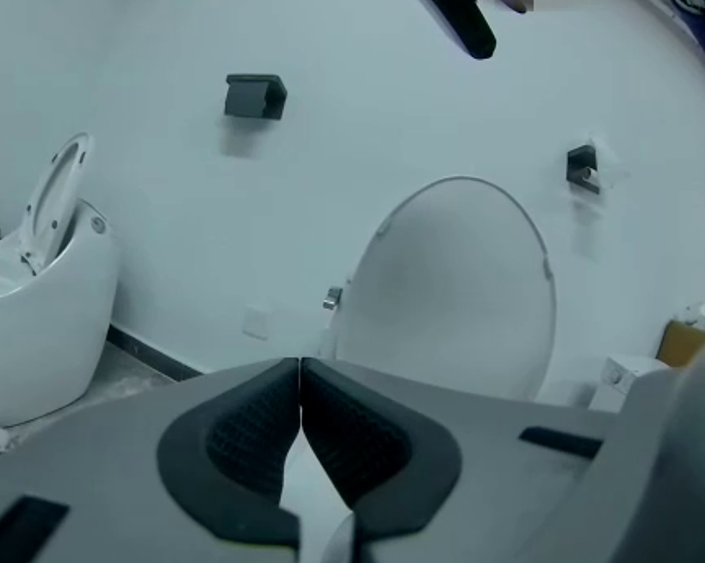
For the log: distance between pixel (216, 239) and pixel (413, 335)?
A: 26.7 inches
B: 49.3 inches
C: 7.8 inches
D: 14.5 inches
A
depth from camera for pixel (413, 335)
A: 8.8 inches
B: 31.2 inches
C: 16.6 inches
C
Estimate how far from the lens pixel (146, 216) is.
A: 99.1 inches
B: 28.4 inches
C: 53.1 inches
B
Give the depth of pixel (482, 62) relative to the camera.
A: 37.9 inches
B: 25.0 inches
B
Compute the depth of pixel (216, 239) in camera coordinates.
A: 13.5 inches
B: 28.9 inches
B
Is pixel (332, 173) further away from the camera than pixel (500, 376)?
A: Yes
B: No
A
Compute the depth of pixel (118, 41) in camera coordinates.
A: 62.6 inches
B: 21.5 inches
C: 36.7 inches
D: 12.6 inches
B
